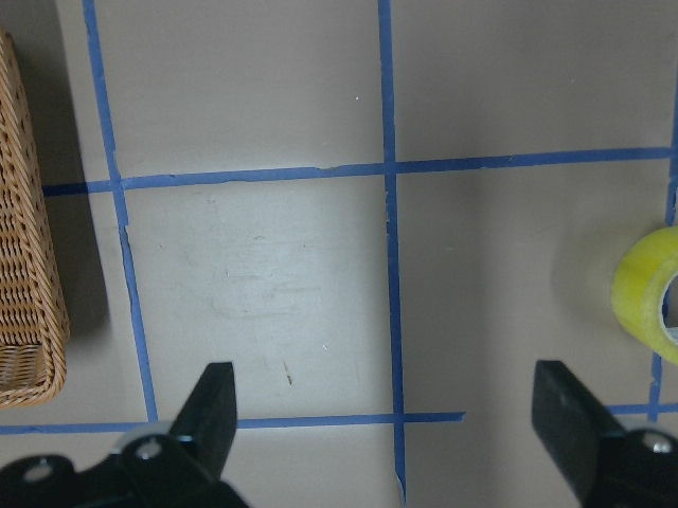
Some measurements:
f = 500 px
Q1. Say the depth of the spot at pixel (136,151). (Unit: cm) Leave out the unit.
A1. 42.7

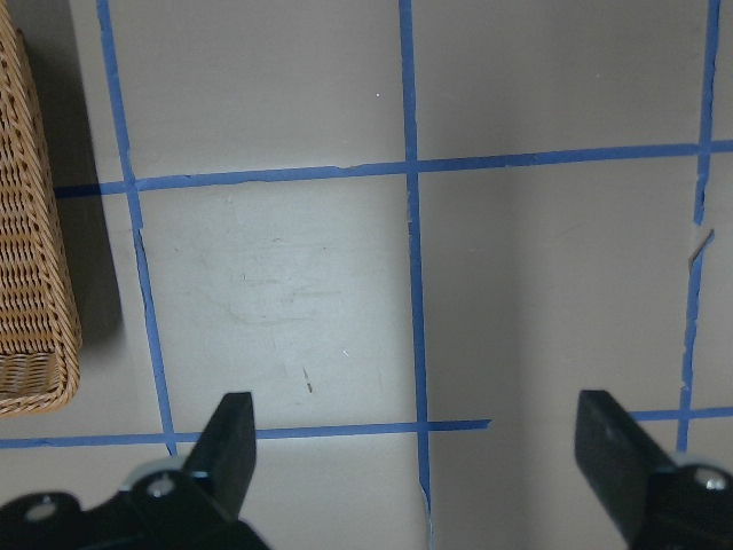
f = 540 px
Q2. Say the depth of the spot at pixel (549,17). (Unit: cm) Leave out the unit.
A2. 41.8

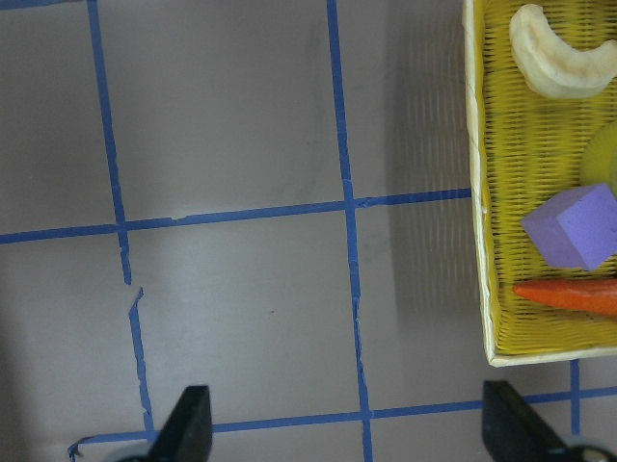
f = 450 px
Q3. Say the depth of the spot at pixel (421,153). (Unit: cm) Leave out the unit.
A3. 46.9

